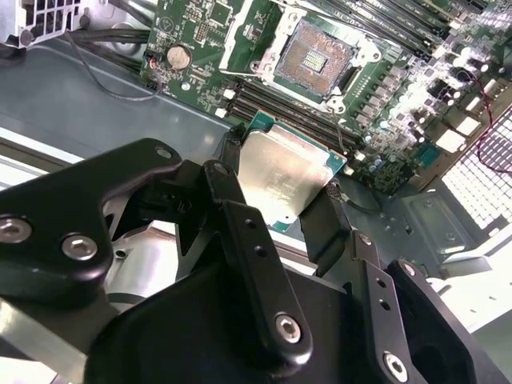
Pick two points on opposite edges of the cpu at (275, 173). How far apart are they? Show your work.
Actual span ≈ 4.1 cm
Opposite edges: (240, 153), (315, 196)
Apparent span = √((315 - 240)² + (196 - 153)²) = 86 px
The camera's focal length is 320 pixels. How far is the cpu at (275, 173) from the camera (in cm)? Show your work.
Distance = focal length · actual span / apparent span = 320 · 4.1 / 86 = 15.3 cm
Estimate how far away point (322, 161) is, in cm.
15.0
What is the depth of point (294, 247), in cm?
21.9
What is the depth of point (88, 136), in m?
0.218
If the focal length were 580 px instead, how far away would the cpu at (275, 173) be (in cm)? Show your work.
Distance = focal length · actual span / apparent span = 580 · 4.1 / 86 = 27.7 cm
